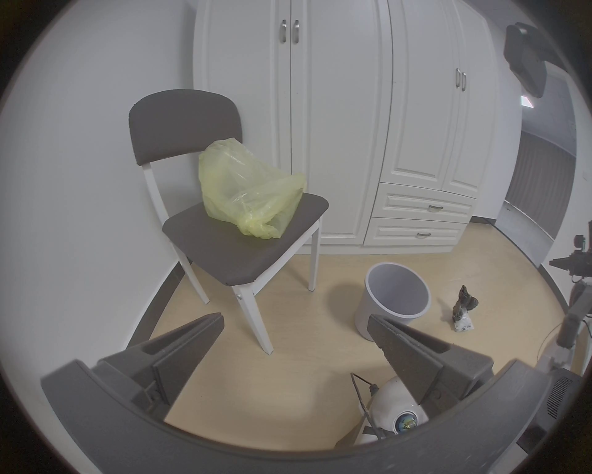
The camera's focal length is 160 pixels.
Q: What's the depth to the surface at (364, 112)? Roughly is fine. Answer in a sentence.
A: The camera is 493 mm from the surface at (364, 112).
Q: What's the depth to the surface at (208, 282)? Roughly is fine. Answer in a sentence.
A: The camera is 747 mm from the surface at (208, 282).
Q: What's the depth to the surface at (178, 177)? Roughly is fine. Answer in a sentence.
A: The camera is 643 mm from the surface at (178, 177).
